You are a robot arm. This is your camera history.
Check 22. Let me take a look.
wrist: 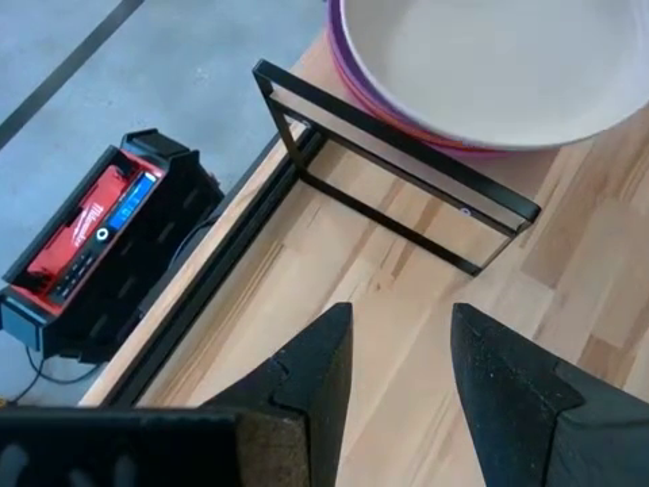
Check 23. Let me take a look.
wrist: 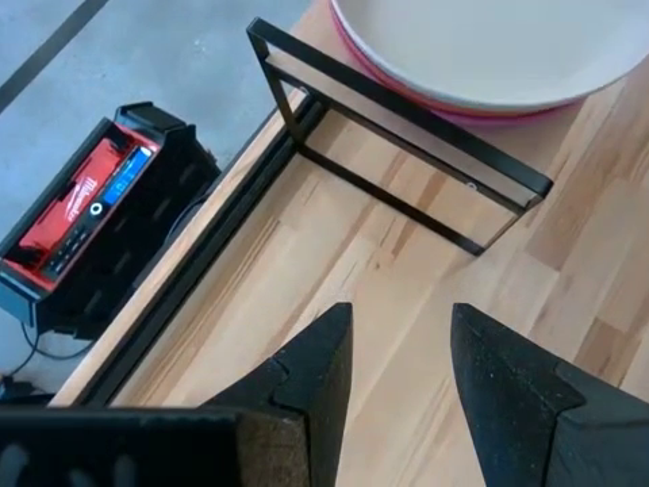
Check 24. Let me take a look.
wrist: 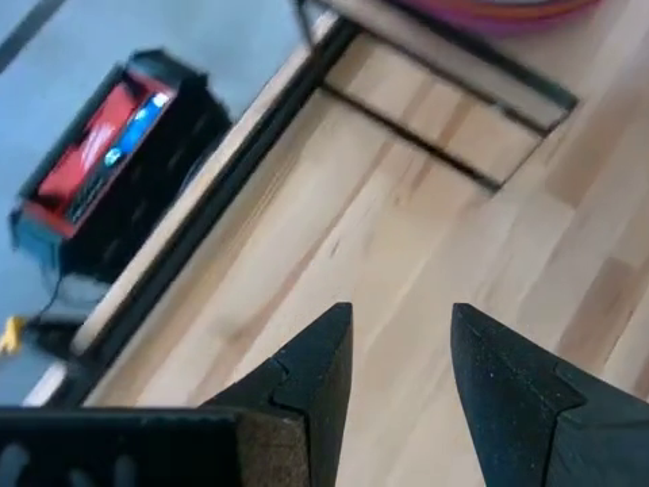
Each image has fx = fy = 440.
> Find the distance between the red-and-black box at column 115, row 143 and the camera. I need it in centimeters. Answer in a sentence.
Relative to the camera, the red-and-black box at column 115, row 143 sits at a depth of 97.5 centimeters.
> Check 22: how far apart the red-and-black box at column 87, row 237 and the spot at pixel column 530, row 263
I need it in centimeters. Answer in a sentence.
From the red-and-black box at column 87, row 237 to the spot at pixel column 530, row 263 it is 90.8 centimeters.
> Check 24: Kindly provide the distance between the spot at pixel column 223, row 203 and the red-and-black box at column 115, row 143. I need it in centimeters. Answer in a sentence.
The spot at pixel column 223, row 203 and the red-and-black box at column 115, row 143 are 67.5 centimeters apart.
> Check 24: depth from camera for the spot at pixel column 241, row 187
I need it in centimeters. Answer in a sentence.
The z-distance from the camera to the spot at pixel column 241, row 187 is 42.8 centimeters.
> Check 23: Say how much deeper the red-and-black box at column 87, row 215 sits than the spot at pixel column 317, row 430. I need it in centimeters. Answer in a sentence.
The red-and-black box at column 87, row 215 is farther from the camera than the spot at pixel column 317, row 430 by 89.9 centimeters.
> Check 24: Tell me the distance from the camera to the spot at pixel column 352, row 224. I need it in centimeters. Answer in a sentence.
From the lens, the spot at pixel column 352, row 224 is about 40.9 centimeters away.
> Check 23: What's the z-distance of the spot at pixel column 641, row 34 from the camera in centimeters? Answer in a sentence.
Measured from the camera, the spot at pixel column 641, row 34 is 21.7 centimeters away.
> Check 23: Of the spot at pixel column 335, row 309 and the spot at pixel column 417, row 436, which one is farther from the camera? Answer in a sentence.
For the spot at pixel column 417, row 436 versus the spot at pixel column 335, row 309, the deeper object is the spot at pixel column 417, row 436.
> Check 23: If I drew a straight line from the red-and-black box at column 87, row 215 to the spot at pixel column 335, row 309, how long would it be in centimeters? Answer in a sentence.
The distance from the red-and-black box at column 87, row 215 to the spot at pixel column 335, row 309 is 99.4 centimeters.
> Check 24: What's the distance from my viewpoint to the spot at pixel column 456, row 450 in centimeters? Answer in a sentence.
The spot at pixel column 456, row 450 has a depth from the camera of 35.8 centimeters.
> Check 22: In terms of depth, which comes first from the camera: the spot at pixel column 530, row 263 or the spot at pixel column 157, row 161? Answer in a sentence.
Checking the spot at pixel column 530, row 263 against the spot at pixel column 157, row 161, the one with less depth is the spot at pixel column 530, row 263.
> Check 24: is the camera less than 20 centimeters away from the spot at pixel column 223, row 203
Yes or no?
No.
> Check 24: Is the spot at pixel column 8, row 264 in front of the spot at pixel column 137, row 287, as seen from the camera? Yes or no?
No.
